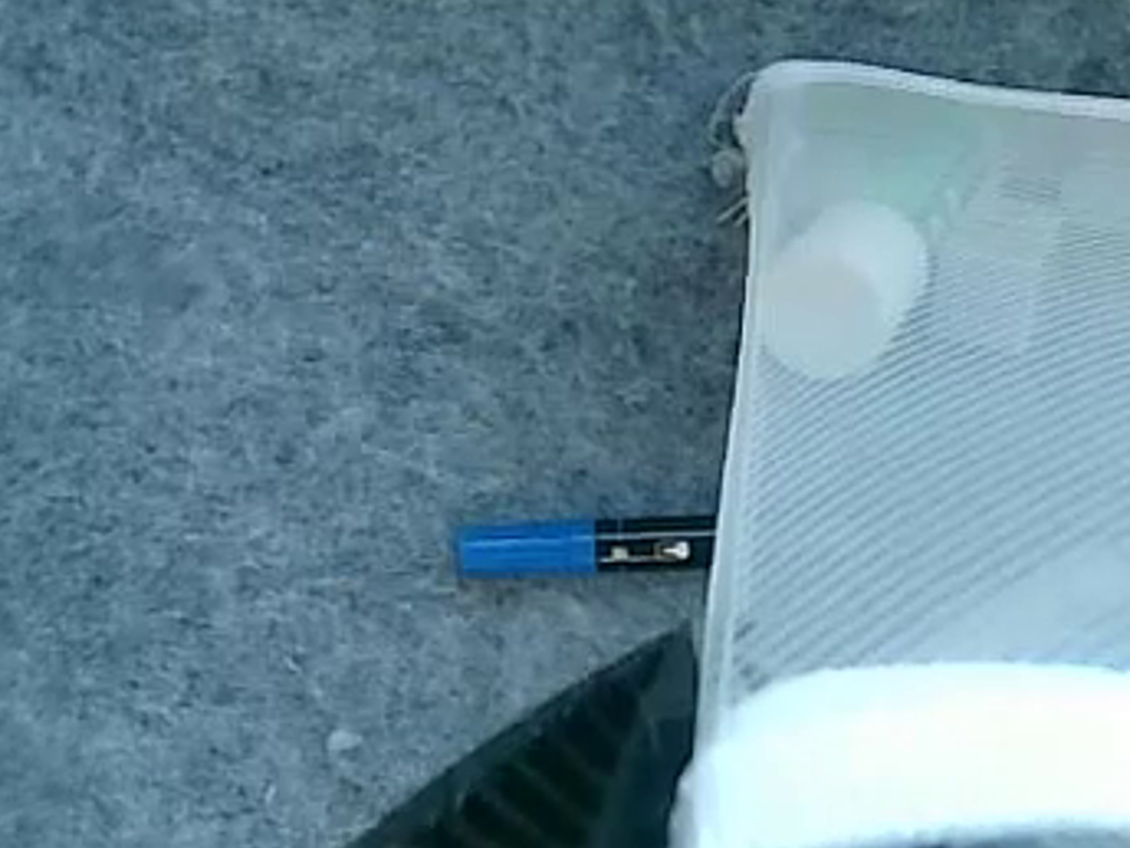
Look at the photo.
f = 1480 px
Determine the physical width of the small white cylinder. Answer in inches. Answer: 1.0 inches
